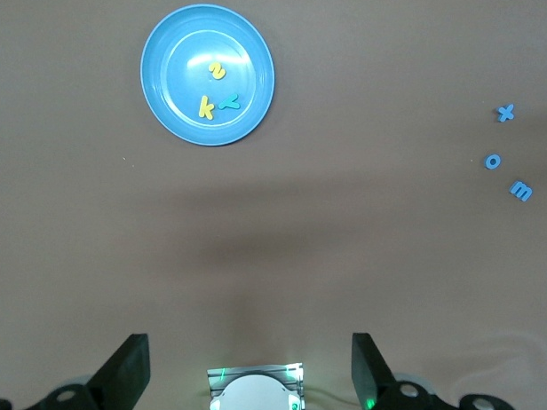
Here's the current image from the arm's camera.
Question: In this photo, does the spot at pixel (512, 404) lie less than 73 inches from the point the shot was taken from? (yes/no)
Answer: yes

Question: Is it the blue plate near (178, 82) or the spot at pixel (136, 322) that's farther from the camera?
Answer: spot at pixel (136, 322)

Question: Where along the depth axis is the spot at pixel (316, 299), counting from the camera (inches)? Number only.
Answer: 25.6

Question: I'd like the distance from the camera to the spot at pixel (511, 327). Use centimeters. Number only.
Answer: 68.8

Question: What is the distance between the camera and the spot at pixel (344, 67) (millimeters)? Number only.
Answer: 538

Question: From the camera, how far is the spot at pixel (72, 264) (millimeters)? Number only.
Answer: 608

